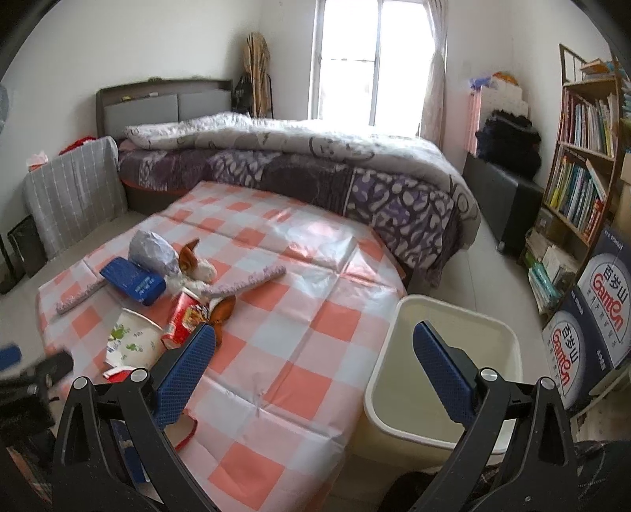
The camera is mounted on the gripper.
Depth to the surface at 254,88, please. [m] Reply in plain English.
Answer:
About 2.10 m.
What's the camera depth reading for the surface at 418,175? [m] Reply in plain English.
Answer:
It's about 0.58 m away.
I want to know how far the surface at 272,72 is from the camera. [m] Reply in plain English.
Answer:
About 2.25 m.
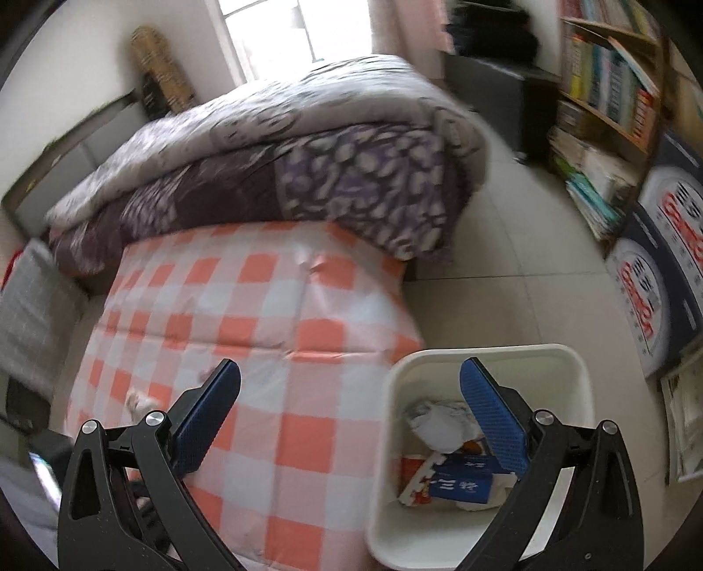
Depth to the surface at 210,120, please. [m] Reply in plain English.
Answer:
About 0.49 m.
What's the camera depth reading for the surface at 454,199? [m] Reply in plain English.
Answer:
It's about 0.44 m away.
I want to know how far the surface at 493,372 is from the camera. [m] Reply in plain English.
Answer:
About 0.25 m.
